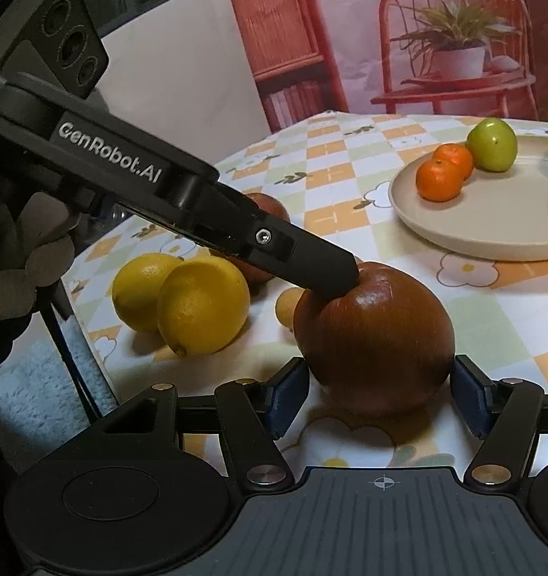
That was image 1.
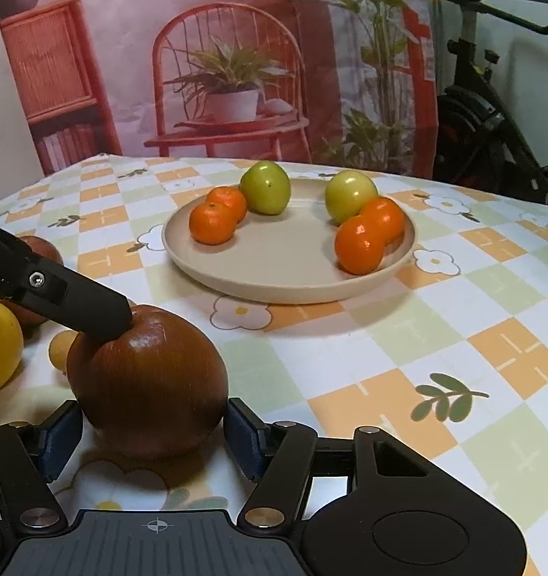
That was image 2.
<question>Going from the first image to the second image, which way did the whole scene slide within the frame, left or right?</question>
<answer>Left.</answer>
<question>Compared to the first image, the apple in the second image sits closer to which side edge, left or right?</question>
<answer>Left.</answer>
